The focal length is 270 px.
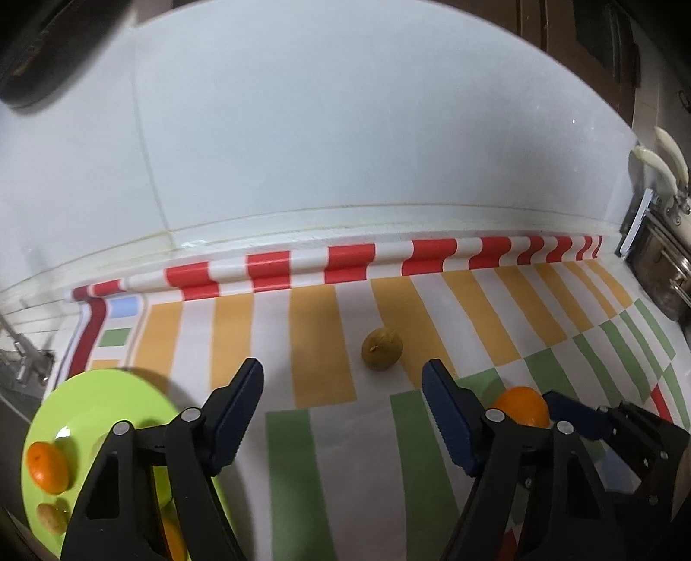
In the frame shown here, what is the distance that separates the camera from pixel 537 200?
233mm

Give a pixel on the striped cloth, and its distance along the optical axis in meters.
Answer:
(302, 453), 0.130 meters

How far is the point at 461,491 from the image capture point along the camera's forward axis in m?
0.109

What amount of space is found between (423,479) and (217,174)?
244 mm

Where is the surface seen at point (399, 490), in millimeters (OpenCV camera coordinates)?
(31, 108, 114)

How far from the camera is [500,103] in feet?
0.509

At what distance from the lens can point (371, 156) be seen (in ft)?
0.601

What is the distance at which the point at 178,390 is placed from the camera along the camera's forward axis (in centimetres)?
15.1

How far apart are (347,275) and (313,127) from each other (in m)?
0.125

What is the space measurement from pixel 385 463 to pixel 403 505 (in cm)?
2.8

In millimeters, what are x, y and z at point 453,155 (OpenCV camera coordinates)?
(94, -117, 190)

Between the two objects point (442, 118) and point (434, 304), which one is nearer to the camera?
point (442, 118)

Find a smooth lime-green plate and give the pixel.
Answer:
(87, 401)

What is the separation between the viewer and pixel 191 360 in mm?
170

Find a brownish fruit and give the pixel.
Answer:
(51,517)

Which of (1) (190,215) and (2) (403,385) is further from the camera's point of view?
(1) (190,215)

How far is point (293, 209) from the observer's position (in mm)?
204

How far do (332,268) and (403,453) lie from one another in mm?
150

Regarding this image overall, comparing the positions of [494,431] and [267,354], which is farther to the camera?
[267,354]

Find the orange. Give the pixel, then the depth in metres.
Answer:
[521, 406], 0.112 metres

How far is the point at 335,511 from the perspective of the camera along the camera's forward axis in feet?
0.345
